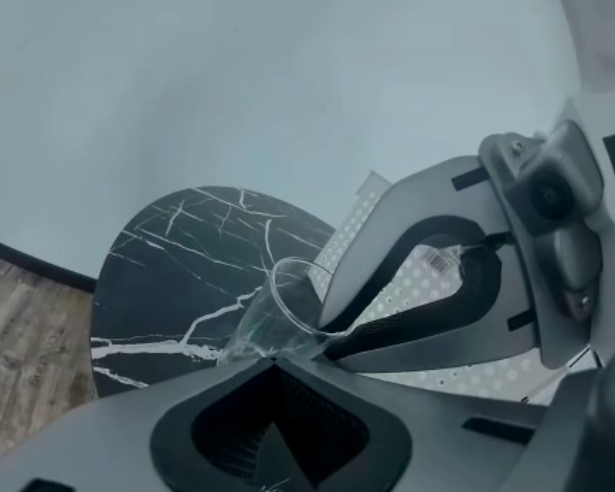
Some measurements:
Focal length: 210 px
quick q: pixel (302, 372) under 7.5 inches from the cam?
Answer: yes
What's the camera depth reading for pixel (356, 85)? Measure in inches.
Answer: roughly 21.0 inches
Quick one: depth of pixel (227, 119)? Measure in inches.
Answer: roughly 19.2 inches
